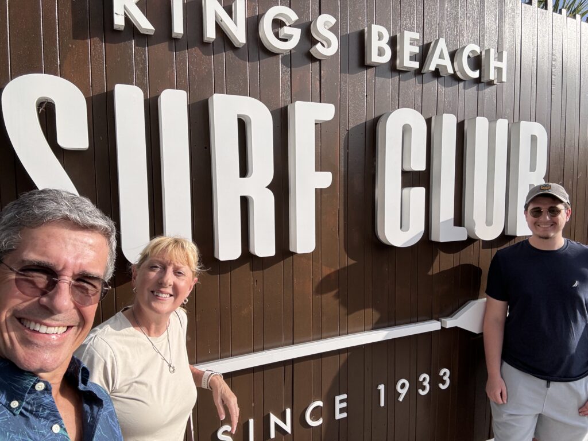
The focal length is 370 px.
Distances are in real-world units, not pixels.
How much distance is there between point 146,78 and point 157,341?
1.26 m

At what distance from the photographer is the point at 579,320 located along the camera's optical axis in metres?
2.25

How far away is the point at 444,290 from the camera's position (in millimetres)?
2719

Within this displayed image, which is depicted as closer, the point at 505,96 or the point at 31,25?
the point at 31,25

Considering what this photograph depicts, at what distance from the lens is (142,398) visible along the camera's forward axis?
1382mm

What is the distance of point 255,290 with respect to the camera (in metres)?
2.14

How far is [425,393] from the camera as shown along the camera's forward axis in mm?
2762

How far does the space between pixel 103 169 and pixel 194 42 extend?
80 centimetres

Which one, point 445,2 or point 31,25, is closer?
point 31,25

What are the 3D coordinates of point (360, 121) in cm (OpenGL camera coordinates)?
(42, 63, -236)

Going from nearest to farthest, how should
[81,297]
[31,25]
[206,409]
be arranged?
[81,297] → [31,25] → [206,409]

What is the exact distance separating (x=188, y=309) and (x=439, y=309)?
1814mm

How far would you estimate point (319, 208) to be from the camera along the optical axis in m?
2.27

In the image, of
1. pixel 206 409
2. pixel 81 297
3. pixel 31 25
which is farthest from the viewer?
pixel 206 409

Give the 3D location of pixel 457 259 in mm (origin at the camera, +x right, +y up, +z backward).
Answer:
(1214, -292, -2734)

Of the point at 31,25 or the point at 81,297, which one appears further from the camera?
the point at 31,25

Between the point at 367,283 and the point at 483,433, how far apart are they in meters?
1.79

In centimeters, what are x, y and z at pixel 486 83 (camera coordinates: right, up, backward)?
(143, 102, -273)

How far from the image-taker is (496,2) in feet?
9.08

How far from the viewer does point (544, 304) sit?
226 centimetres

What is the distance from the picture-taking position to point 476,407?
9.75 feet

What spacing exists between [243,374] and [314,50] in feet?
6.38

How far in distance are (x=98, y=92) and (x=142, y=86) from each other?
0.66ft
